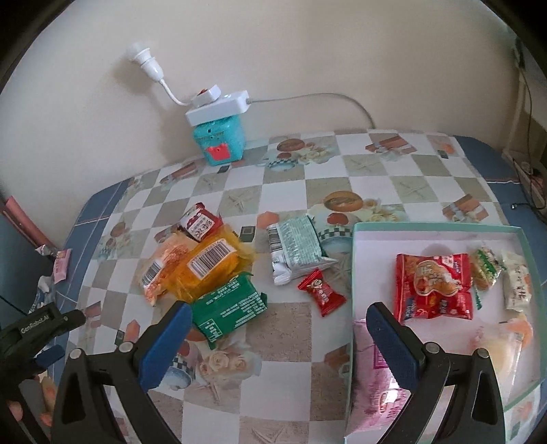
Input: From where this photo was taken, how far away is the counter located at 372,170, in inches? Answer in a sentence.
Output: I'd estimate 11.6 in.
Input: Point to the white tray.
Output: 437,226
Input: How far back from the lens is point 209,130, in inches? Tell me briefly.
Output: Approximately 12.5 in.
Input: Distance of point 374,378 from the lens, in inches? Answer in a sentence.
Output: It's roughly 4.5 in from the lens.
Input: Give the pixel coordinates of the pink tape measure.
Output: I don't see a pink tape measure.
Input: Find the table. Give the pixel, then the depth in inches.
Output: 342,328, 7.2 in
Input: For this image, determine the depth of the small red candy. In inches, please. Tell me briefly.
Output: Roughly 7.6 in from the viewpoint.
